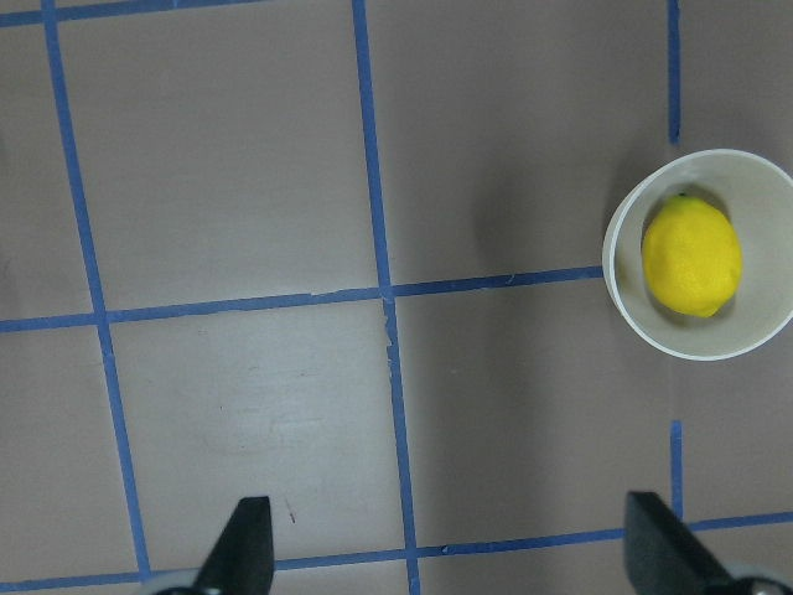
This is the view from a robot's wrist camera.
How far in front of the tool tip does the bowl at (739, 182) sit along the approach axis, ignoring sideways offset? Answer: 281 mm
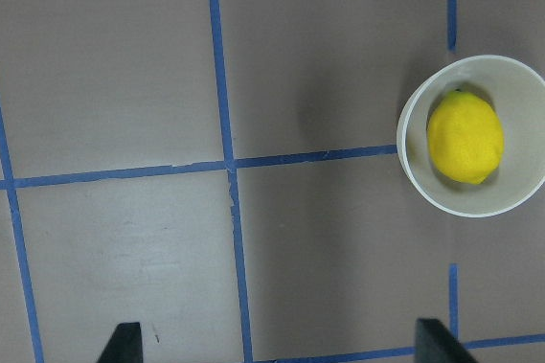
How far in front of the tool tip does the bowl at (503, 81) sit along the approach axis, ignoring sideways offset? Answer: 284 mm
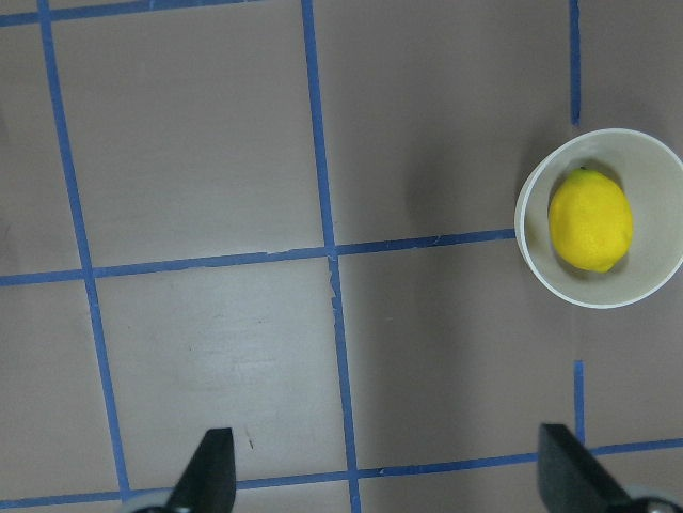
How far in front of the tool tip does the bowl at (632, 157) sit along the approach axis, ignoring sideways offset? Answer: 287 mm
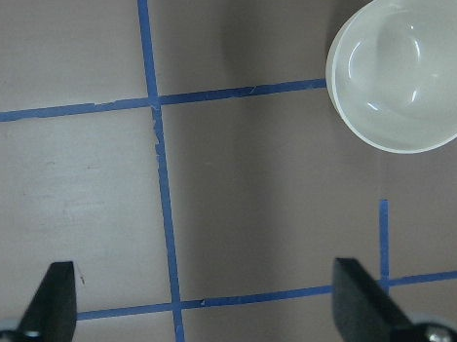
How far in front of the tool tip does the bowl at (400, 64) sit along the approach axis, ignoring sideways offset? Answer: 314 mm
